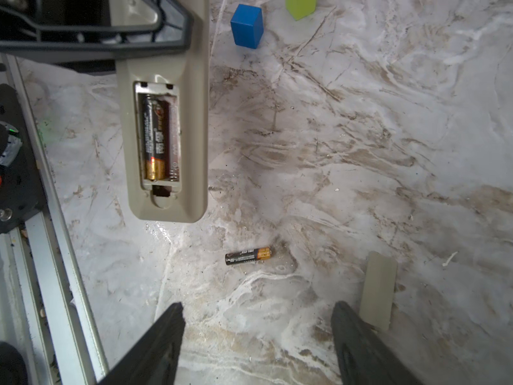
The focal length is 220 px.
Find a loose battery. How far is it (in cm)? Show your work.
Location: (248, 256)
Edges: (225, 260), (271, 252)
Size in pixels = sqrt((271 - 225)**2 + (260 - 252)**2) = 47 px
Physical size ~ 4.4 cm
Distance from the camera = focal length * physical size / size in pixels = 220 * 4.4 / 47 = 20.6 cm
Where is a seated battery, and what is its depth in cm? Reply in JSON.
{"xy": [155, 133], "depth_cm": 12.4}
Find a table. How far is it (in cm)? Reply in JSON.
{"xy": [389, 167], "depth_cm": 22.1}
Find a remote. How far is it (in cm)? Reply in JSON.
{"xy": [194, 133], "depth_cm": 12.4}
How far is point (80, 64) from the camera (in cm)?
13.0
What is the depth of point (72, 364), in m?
0.200
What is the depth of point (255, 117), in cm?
25.4
